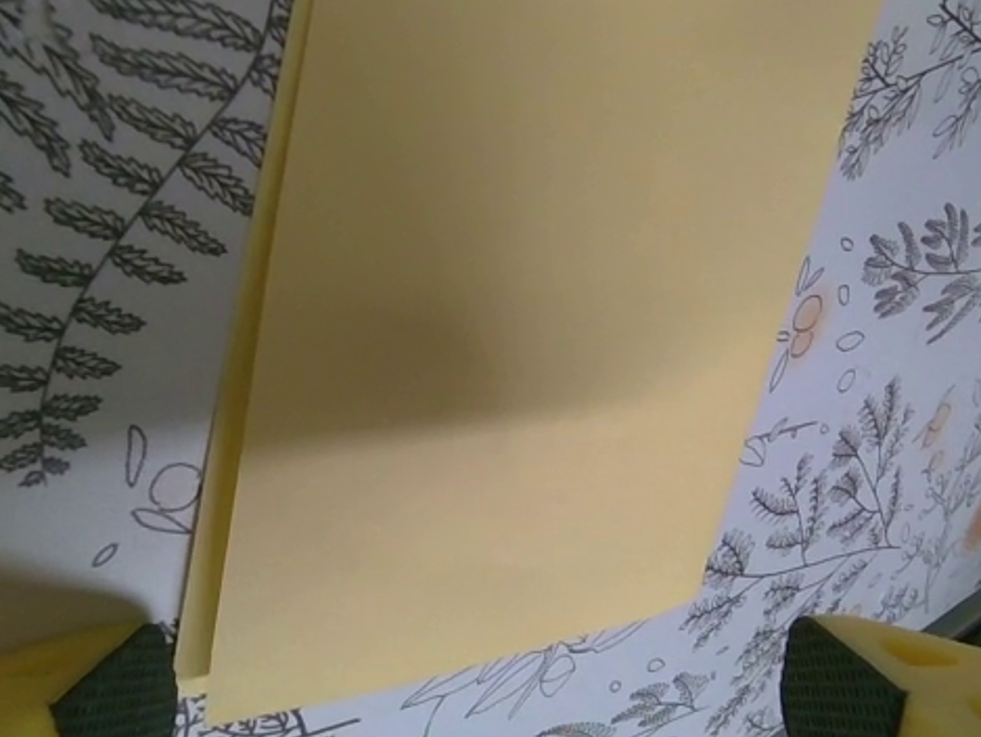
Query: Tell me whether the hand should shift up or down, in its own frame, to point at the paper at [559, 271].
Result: Up
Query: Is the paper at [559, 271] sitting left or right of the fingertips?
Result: Right
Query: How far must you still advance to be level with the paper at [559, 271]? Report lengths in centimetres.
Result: 3.4 centimetres
